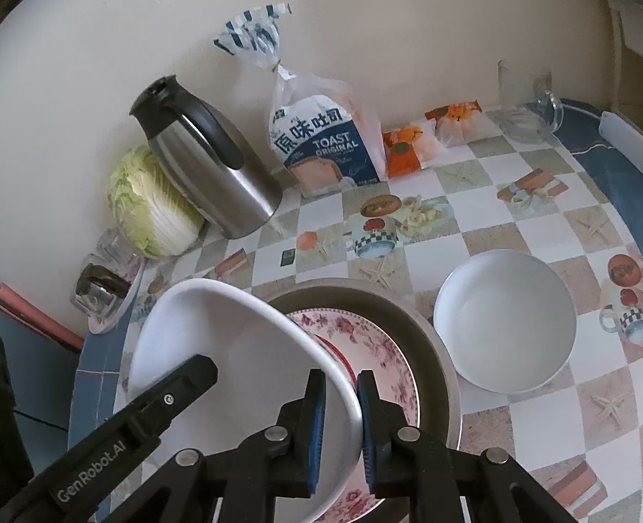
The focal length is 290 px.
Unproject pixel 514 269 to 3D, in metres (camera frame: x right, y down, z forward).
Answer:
(0.157, 0.002, 0.200)

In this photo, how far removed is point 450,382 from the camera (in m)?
0.16

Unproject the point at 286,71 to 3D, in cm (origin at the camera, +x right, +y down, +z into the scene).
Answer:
(-4.9, -25.5, 32.4)

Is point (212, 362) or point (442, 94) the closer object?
point (212, 362)

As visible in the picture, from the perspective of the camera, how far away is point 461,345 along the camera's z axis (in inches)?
7.96

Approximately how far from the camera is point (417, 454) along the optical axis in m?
0.06

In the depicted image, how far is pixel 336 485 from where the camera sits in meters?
0.08

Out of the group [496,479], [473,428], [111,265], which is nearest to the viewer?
[496,479]

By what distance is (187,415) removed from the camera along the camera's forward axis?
5.14 inches

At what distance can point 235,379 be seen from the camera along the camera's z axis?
15.0 cm

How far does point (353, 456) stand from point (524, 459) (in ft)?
0.59

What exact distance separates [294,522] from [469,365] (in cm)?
17.2

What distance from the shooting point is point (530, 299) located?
19.1 centimetres

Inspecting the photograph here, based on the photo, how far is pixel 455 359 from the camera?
0.19 m

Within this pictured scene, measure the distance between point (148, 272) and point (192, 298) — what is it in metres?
0.52

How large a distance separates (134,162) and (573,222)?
0.60 m

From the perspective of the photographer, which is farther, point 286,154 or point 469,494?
point 286,154

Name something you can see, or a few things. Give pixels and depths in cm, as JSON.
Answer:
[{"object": "floral plate", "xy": [378, 347], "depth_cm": 21.2}, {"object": "checkered tablecloth", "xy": [543, 214], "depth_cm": 25.6}, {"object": "metal basin", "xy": [435, 347], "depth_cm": 18.0}]
